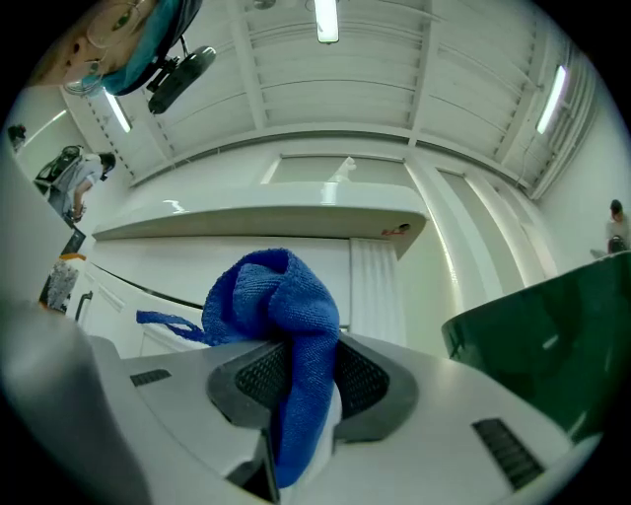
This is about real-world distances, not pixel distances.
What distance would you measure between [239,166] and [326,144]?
1.16 m

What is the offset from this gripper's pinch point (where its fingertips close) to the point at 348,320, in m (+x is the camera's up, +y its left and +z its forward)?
(-0.002, -0.036, 0.017)

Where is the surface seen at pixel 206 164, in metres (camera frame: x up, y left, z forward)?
(1.339, 1.551, 1.644)

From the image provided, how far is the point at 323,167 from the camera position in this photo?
1522 mm

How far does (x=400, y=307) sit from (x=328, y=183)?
0.15 metres

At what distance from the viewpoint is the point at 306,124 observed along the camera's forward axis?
1568 mm

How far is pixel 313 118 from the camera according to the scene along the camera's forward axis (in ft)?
5.02

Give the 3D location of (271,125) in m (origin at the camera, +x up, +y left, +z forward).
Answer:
(1.817, 0.596, 1.610)

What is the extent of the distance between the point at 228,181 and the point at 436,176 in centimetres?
212.6

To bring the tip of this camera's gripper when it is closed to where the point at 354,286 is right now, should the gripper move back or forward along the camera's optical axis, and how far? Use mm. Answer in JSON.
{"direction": "forward", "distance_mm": 31}

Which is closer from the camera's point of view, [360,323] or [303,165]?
[360,323]

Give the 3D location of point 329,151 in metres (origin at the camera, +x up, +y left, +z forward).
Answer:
(1.388, -0.193, 1.697)

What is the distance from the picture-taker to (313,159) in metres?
1.65

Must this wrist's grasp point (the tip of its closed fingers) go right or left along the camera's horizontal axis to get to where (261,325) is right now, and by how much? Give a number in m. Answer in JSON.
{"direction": "left", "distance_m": 0.025}

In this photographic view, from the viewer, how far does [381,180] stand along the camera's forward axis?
4.484ft

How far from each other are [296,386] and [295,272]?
0.08 meters

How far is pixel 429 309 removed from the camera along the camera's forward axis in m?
0.74

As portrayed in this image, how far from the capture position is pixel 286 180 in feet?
4.60

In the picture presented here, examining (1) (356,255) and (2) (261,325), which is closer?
(2) (261,325)

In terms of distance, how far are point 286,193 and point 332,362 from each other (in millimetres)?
157

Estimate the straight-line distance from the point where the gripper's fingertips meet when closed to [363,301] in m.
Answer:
0.06

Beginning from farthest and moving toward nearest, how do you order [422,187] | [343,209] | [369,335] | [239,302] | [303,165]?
[303,165] > [422,187] > [343,209] > [369,335] > [239,302]

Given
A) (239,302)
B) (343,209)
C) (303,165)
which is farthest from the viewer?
(303,165)

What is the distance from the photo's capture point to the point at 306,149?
1.74m

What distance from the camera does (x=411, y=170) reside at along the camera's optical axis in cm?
147.4

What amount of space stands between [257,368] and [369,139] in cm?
244.5

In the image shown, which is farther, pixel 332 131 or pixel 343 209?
pixel 332 131
